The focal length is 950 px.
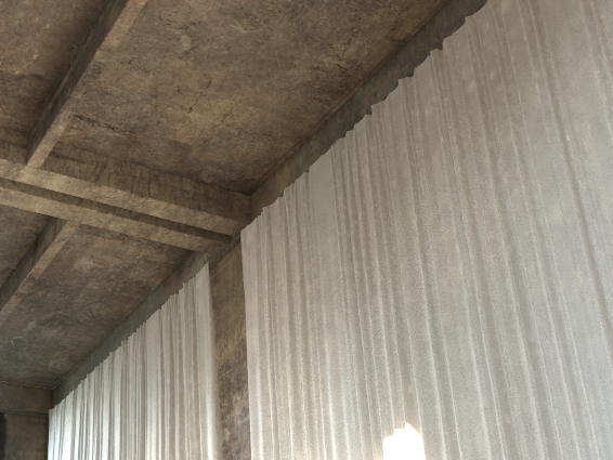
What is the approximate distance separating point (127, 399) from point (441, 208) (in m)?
8.77

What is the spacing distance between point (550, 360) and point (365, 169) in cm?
418

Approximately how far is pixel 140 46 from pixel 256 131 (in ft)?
7.74

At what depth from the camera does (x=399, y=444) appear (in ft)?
33.7

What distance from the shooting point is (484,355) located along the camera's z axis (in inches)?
377

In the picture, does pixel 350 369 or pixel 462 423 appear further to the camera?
pixel 350 369

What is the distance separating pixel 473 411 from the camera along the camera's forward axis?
31.1 ft

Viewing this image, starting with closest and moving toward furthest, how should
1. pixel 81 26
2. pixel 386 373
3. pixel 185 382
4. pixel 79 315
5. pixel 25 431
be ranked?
pixel 386 373
pixel 81 26
pixel 185 382
pixel 79 315
pixel 25 431

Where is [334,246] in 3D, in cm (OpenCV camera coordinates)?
(35, 22, 1240)

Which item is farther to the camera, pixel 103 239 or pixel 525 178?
pixel 103 239

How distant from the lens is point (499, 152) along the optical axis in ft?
33.3

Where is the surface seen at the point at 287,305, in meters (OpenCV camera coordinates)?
(-0.26, 1.04, 12.98)

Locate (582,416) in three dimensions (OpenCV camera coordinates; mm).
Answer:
(2404, 1632, 8369)

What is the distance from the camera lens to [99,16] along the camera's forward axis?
11500 mm

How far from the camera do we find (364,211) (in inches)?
472

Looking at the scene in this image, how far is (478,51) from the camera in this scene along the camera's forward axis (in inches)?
426

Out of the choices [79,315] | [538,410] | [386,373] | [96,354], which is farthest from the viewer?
[96,354]

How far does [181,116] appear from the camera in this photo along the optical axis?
13302 millimetres

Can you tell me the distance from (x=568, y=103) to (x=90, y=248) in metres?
9.32

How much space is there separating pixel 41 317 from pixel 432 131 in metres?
10.2

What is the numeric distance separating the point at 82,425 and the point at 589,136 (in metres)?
13.1

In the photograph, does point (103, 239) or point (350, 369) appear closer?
point (350, 369)

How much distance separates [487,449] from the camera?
30.1ft
